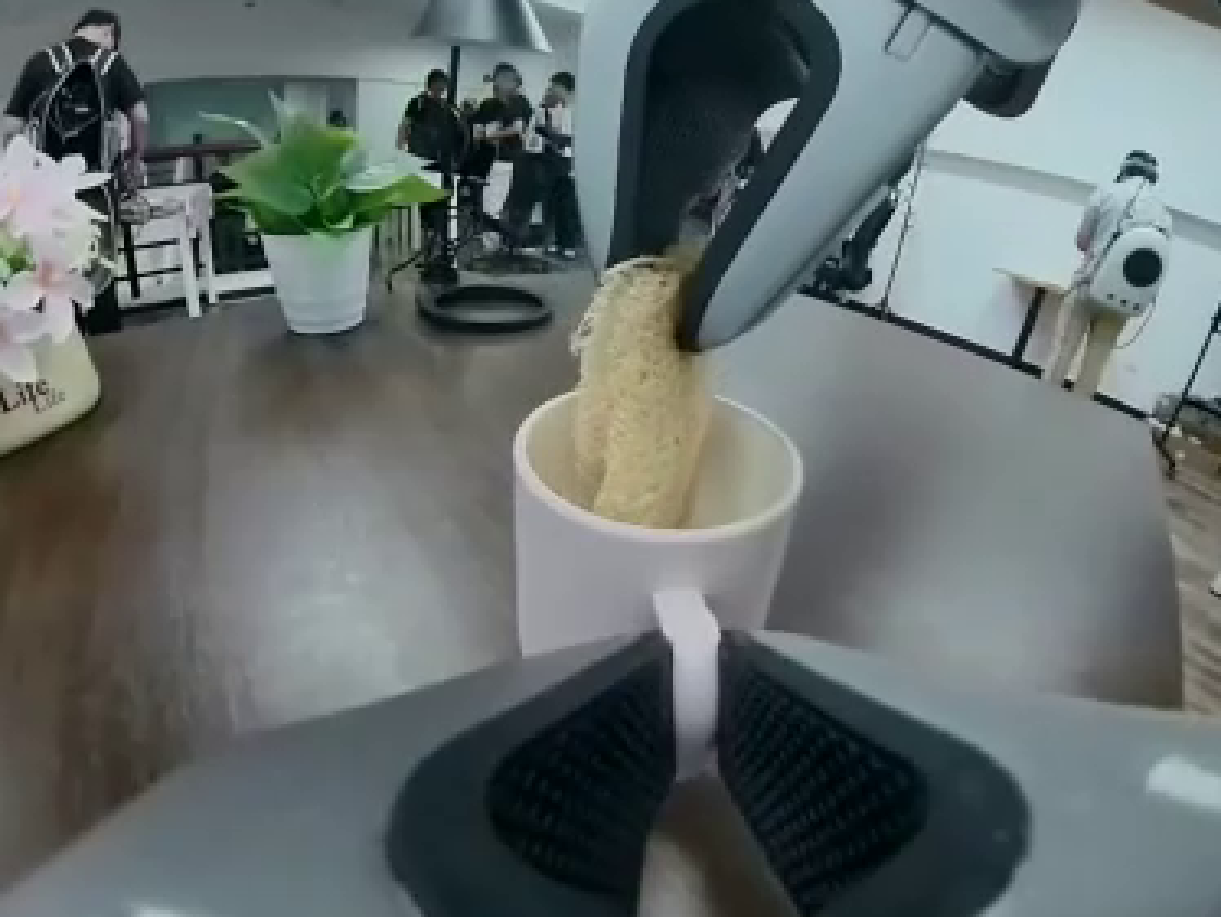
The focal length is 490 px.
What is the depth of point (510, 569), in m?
0.203
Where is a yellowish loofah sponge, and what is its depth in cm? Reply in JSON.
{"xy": [638, 396], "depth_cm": 12.7}
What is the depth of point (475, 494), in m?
0.246
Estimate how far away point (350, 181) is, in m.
0.371
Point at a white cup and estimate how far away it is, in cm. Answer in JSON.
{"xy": [602, 589], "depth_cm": 12.0}
